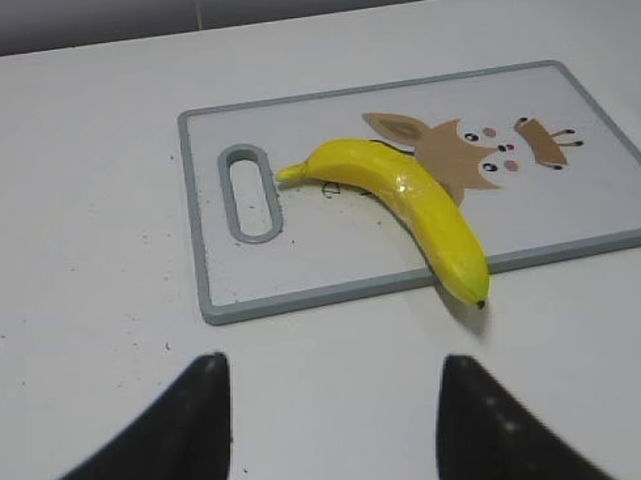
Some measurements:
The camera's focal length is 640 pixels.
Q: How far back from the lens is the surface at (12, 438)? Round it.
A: Around 38 centimeters
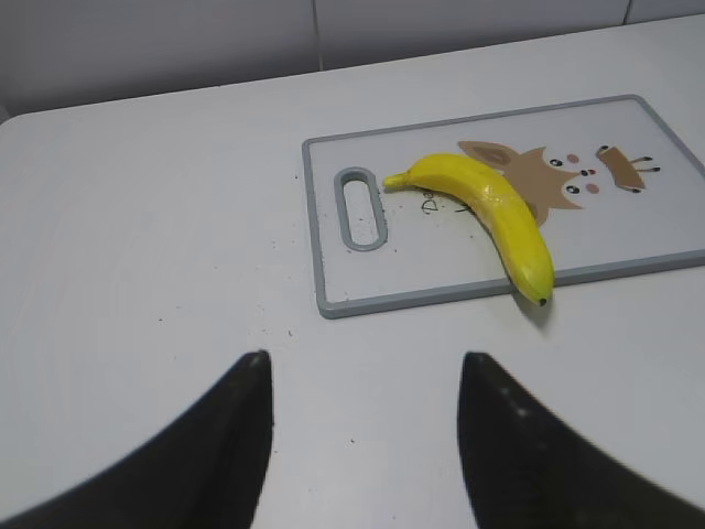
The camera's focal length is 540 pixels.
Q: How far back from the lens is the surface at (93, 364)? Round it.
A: Around 42 centimeters
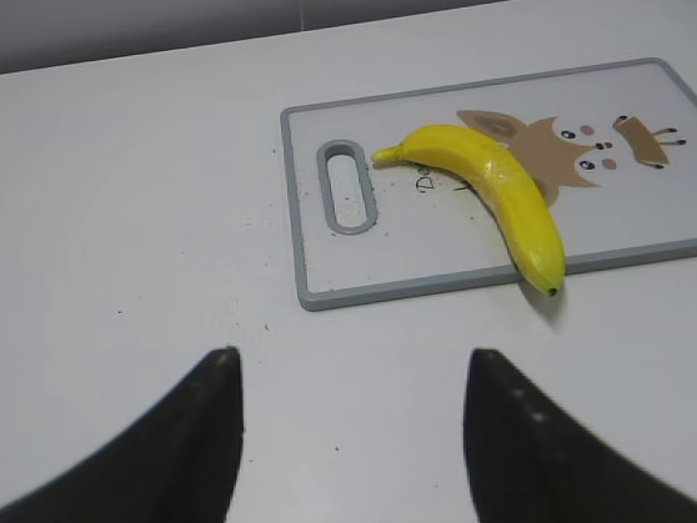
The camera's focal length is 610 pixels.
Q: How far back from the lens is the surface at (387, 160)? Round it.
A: Around 51 centimeters
